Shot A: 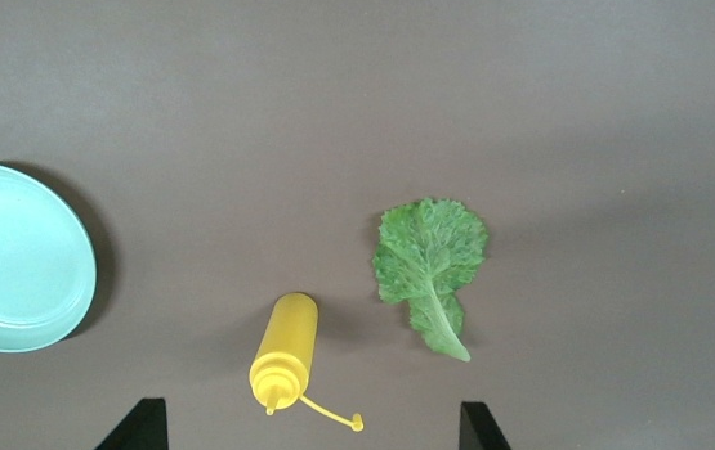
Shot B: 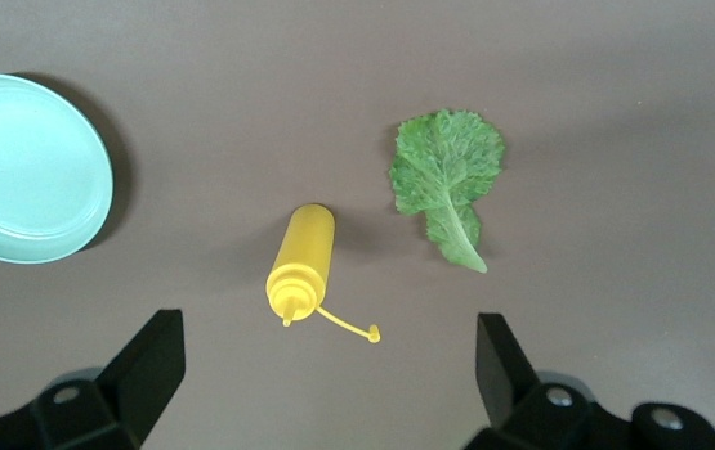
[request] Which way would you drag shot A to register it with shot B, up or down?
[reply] up
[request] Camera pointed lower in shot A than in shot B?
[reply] no
